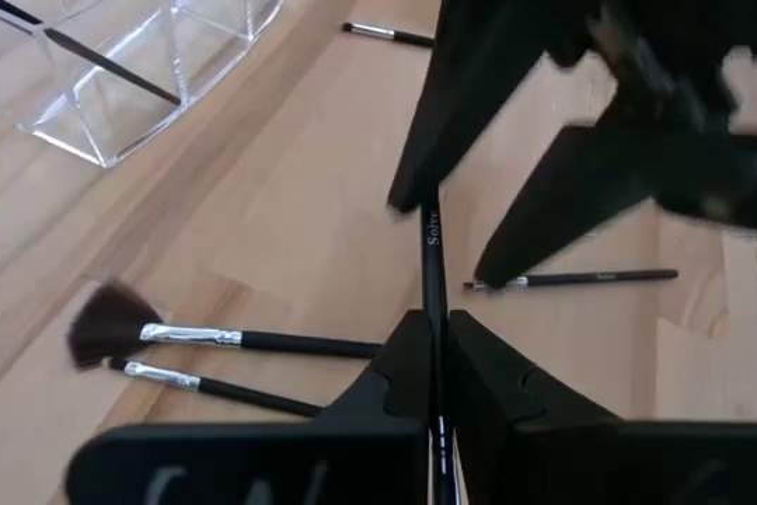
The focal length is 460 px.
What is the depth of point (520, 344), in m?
0.233
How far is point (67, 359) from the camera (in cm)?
18.4
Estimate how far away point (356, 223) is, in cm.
24.6
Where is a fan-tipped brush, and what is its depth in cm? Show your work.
Pixel: (112, 321)
Edges: (80, 310), (135, 351)
Span in pixels = sqrt((135 - 80)^2 + (351 - 310)^2) = 69 px
Real span ≈ 3.0 cm
Depth = focal length * real span / span in pixels = 460 * 3.0 / 69 = 20.0 cm
